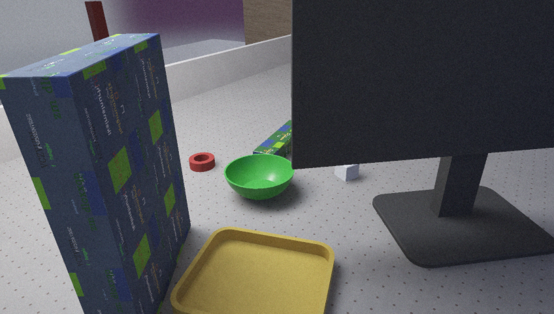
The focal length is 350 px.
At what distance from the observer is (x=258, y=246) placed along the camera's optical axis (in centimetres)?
50.6

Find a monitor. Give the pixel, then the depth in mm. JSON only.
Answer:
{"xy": [428, 108], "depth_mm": 447}

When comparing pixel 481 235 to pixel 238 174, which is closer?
pixel 481 235

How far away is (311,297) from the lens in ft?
1.39

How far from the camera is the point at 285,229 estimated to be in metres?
0.54

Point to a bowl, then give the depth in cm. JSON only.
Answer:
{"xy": [259, 175], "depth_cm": 67.3}

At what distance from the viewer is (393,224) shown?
0.53m

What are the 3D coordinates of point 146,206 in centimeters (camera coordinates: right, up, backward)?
(-14.0, -5.3, -37.6)

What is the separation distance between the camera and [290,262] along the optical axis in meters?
0.48

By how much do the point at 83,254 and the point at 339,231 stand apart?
34.9 cm

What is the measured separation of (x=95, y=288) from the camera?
333 millimetres

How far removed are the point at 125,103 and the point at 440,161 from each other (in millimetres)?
437

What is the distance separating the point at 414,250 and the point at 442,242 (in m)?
0.05

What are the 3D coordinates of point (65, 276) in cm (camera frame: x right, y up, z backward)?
(-28.0, -15.8, -46.6)

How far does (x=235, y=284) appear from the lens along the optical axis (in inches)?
17.49

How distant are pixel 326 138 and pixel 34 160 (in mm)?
306

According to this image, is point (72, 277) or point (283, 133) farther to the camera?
point (283, 133)

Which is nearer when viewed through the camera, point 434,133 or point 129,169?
point 129,169

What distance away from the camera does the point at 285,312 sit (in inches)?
15.97

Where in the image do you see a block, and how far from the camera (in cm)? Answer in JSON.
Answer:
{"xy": [347, 172], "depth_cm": 65.4}
